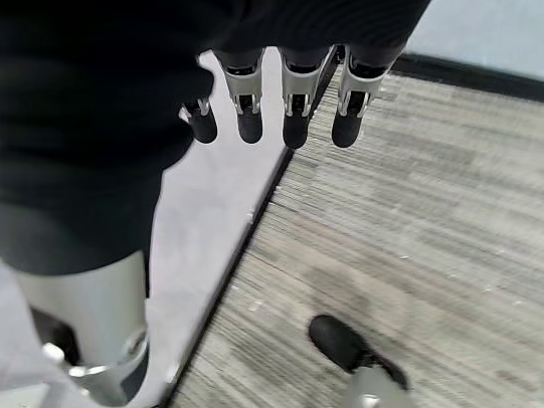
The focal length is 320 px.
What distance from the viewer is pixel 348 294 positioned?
623mm

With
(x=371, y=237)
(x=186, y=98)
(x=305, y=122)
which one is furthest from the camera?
(x=371, y=237)

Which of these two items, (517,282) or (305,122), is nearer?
(305,122)

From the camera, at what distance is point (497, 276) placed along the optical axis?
0.527 m

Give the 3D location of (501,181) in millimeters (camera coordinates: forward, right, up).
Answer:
(563, 404, 39)

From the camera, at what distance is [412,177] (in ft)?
2.072

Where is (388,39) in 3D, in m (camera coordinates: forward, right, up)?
(0.093, 0.034, 0.047)

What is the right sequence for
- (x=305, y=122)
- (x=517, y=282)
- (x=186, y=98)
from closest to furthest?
(x=186, y=98), (x=305, y=122), (x=517, y=282)

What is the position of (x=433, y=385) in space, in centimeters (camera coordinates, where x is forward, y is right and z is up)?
(52.2, 27.0, -30.3)

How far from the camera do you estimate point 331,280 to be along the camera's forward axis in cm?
64.5

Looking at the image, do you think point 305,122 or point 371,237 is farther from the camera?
point 371,237

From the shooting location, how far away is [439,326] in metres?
0.541

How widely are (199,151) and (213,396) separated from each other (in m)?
0.561

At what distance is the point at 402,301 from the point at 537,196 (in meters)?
0.284

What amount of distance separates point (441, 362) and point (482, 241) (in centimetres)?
21.6

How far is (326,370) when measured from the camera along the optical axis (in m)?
0.601

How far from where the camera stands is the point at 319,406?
588 mm

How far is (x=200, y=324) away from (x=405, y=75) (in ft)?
2.203

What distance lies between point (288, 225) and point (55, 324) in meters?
0.665

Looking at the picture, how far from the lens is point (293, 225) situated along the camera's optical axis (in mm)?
720

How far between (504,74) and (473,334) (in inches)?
18.95

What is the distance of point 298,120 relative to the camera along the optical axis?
0.172 metres

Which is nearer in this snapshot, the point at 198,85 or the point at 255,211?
the point at 198,85
